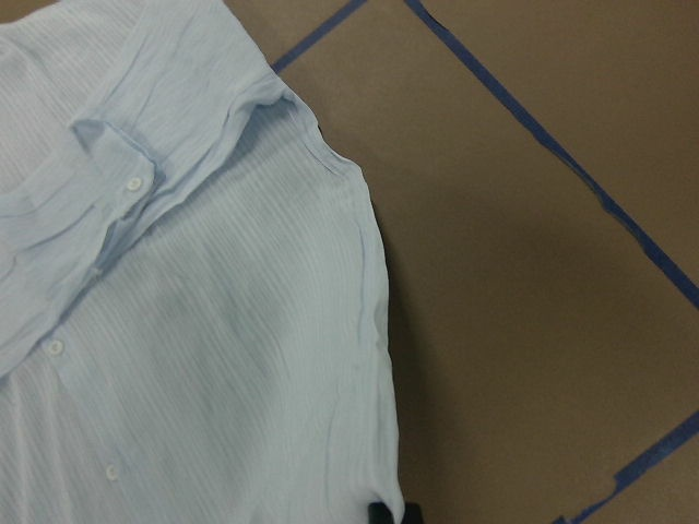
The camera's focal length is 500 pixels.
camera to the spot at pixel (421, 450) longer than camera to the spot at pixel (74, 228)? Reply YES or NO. NO
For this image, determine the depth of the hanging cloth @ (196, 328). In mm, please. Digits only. 396
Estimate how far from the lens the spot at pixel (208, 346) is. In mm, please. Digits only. 391
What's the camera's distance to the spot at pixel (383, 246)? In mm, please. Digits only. 385
